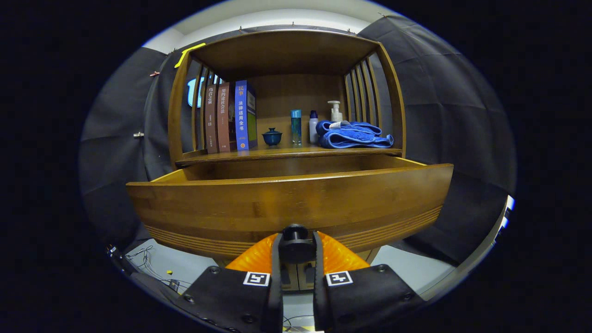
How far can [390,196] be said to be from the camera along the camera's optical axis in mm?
157

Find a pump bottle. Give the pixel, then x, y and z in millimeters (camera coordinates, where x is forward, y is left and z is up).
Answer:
(335, 111), at (514, -133, 264)

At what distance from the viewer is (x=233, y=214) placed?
0.142 m

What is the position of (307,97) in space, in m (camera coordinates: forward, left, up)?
(0.576, -0.033, 0.370)

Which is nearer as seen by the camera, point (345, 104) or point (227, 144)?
point (227, 144)

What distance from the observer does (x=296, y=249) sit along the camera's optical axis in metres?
0.116

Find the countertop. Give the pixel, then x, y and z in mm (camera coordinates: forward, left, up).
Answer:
[286, 151], at (310, 26, 49)

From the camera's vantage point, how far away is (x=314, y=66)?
1.529 ft

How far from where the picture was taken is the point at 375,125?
412mm

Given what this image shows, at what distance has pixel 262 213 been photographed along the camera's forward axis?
0.475 ft

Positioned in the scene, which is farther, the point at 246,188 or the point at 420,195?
the point at 420,195

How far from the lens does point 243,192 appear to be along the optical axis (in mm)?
138

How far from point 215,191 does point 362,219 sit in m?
0.166

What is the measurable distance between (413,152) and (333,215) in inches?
34.64

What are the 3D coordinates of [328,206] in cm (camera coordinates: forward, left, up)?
(15.0, -3.0, -4.0)

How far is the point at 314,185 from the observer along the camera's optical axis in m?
0.143

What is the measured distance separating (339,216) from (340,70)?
66.0 cm

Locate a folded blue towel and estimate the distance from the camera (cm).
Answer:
[352, 135], 32.6 cm

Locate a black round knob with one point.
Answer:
(296, 234)

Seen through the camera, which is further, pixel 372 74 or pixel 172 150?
pixel 372 74

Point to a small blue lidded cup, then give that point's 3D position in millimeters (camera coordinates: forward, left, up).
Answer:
(272, 136), at (502, 94, 142)

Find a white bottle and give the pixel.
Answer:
(313,126)

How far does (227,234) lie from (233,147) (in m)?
0.389
